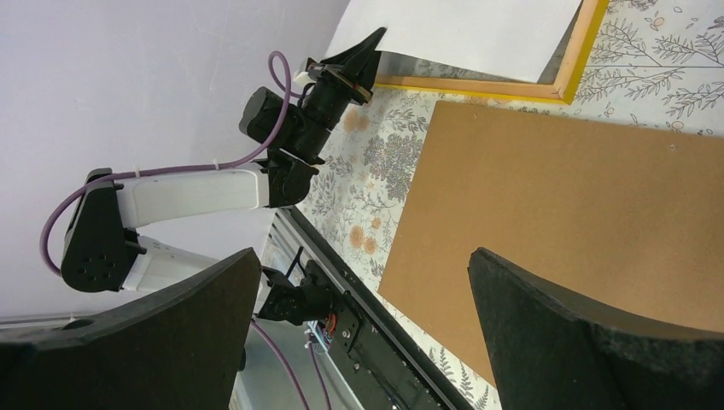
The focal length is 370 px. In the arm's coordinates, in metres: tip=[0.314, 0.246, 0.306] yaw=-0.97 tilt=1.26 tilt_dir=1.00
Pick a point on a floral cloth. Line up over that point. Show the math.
Floral cloth: pixel (652, 83)
Where the gripper would land: (622, 268)
Error right in the image ~ 0.043 m
Error up in the image ~ 0.163 m
Image right, in the arm's axes = (cos(yaw), sin(yaw)) = (cos(-0.97), sin(-0.97)) = (0.565, -0.825)
Image up, in the arm's axes = (-sin(yaw), cos(yaw)) = (0.825, 0.565)
Move = error right * image right + error up * image up = 0.043 * (0.565, -0.825) + 0.163 * (0.825, 0.565) = (0.159, 0.057) m
Goal = tip + move = (0.314, 0.246) + (0.159, 0.057) = (0.473, 0.303) m
Distance to move = sqrt(0.159**2 + 0.057**2) = 0.169 m
Lined up to begin with (within 0.02 m)? 0.169 >= 0.02, so no
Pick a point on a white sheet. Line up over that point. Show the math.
White sheet: pixel (493, 38)
Where the gripper would land: (622, 268)
Error right in the image ~ -0.086 m
Error up in the image ~ 0.267 m
Image right, in the arm's axes = (cos(yaw), sin(yaw)) = (cos(-0.97), sin(-0.97)) = (0.565, -0.825)
Image up, in the arm's axes = (-sin(yaw), cos(yaw)) = (0.825, 0.565)
Move = error right * image right + error up * image up = -0.086 * (0.565, -0.825) + 0.267 * (0.825, 0.565) = (0.172, 0.222) m
Goal = tip + move = (0.314, 0.246) + (0.172, 0.222) = (0.486, 0.468) m
Distance to move = sqrt(0.172**2 + 0.222**2) = 0.281 m
Lined up to begin with (within 0.02 m)? 0.281 >= 0.02, so no
